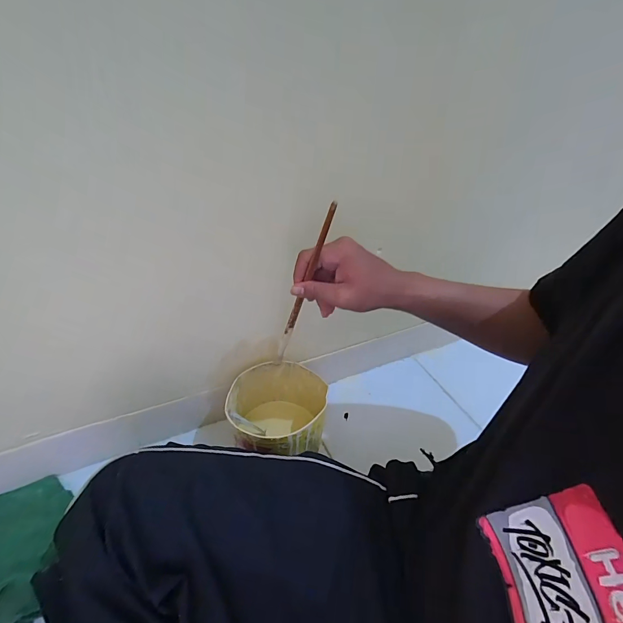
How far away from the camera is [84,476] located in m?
0.56

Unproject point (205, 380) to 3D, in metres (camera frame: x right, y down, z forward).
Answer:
(-0.178, 0.115, 0.579)

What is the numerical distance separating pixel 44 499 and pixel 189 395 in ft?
0.84

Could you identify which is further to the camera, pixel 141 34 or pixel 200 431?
pixel 200 431

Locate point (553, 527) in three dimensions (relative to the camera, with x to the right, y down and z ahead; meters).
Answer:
(0.148, 0.132, 0.212)

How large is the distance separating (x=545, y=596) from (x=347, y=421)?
478 mm

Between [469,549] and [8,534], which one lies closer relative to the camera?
[469,549]

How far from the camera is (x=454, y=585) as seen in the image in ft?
1.08

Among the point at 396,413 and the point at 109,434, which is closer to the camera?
the point at 109,434

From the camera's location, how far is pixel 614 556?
0.18 meters

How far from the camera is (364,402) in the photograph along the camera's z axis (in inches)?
27.73

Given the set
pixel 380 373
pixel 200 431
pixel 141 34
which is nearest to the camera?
pixel 141 34

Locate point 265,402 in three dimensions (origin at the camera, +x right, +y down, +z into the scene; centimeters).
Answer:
(-8.7, 17.2, 65.6)

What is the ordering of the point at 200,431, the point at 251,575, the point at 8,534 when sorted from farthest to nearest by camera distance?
the point at 200,431
the point at 8,534
the point at 251,575

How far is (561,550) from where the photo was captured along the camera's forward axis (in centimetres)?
20.5

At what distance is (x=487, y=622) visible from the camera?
30.2 cm

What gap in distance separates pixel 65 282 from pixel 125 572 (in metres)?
0.34

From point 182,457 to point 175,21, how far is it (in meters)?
0.47

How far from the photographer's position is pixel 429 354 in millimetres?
801

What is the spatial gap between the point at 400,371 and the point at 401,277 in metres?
0.44

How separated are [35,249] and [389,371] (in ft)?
2.17

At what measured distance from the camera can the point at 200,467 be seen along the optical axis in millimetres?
379

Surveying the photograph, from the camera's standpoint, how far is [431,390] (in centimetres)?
75.1
